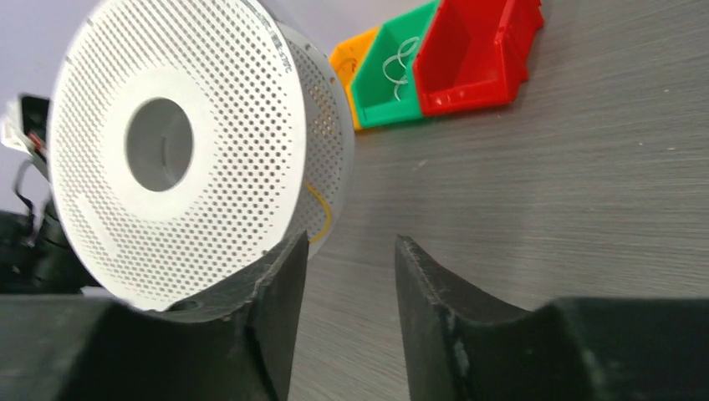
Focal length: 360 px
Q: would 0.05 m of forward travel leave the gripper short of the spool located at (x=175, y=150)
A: yes
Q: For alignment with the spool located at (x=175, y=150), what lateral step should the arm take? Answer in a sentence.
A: Seen from the wrist camera, the spool located at (x=175, y=150) is offset from the fingertips by 11.1 cm to the left.
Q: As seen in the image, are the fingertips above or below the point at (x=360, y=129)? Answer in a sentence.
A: The fingertips appear below the point at (x=360, y=129) in the image.
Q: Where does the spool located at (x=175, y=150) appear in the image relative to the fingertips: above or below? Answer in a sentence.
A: The spool located at (x=175, y=150) appears above the fingertips in the image.
